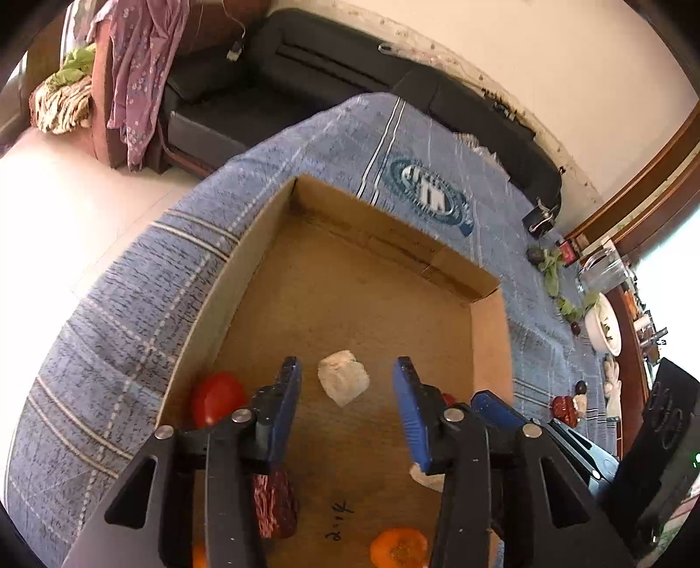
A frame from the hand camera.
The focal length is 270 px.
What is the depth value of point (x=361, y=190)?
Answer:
About 10.0 inches.
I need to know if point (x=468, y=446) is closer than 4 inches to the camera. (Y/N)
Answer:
Y.
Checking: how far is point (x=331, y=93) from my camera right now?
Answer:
About 38.3 inches.
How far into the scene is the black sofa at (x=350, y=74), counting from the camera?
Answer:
About 36.5 inches.
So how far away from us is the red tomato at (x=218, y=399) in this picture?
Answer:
About 3.9 inches.
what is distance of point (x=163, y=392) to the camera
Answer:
About 4.2 inches.
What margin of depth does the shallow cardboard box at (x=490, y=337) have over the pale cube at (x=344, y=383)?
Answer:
About 3.2 inches.
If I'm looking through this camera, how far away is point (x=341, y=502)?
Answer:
About 4.6 inches.
